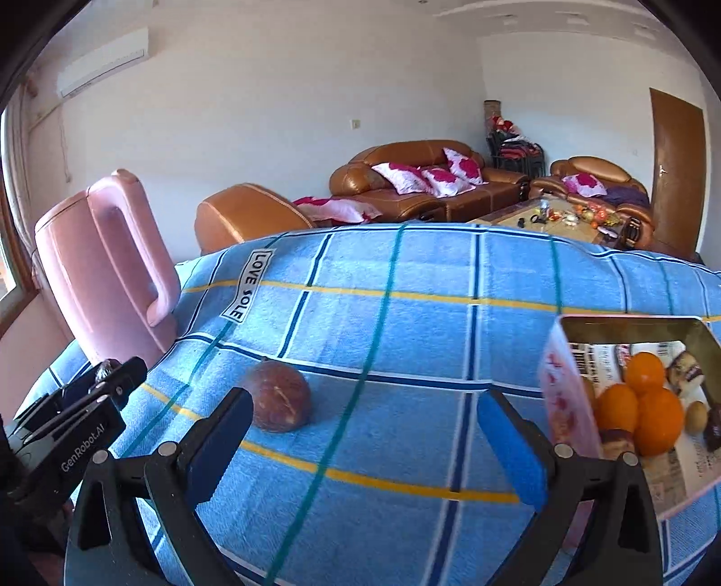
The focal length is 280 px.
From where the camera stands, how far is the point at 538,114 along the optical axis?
252.8cm

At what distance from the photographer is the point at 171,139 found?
1329 mm

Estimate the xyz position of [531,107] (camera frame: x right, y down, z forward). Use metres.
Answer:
(2.346, -2.835, 2.552)

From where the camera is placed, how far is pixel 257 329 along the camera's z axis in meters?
0.252

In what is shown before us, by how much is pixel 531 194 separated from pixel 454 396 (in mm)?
3237

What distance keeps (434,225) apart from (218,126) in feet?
6.926

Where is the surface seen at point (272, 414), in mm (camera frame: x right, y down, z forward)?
(-52, 60, 146)

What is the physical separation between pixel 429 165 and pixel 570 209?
4.879 ft

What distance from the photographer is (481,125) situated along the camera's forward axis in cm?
311.0

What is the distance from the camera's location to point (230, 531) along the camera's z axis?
0.354 ft

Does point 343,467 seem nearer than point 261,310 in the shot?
Yes

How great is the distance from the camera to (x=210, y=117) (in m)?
1.430

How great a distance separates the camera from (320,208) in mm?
1288

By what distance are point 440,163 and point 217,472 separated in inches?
117.83

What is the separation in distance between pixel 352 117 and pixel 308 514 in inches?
108.32

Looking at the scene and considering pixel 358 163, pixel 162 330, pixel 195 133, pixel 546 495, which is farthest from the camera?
pixel 358 163

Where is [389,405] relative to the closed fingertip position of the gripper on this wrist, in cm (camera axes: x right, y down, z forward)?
(1.6, 2.7, 4.9)

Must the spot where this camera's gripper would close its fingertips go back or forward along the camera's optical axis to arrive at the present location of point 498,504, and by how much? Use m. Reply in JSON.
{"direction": "back", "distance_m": 0.023}

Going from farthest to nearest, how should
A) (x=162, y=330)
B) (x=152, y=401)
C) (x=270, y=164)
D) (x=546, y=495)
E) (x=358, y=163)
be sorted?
(x=358, y=163), (x=270, y=164), (x=162, y=330), (x=152, y=401), (x=546, y=495)

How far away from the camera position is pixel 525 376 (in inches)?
6.91

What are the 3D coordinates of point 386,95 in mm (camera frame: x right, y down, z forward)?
(233, -2180, 2187)

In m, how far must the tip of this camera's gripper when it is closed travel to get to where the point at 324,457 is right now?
0.062

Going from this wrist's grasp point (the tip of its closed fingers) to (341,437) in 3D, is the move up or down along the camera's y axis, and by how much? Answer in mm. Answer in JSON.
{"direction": "down", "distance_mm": 44}

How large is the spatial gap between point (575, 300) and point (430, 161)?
2.711 metres

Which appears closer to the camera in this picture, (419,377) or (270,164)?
(419,377)

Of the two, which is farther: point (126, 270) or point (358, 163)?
point (358, 163)

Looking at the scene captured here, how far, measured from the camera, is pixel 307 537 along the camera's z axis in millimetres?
108
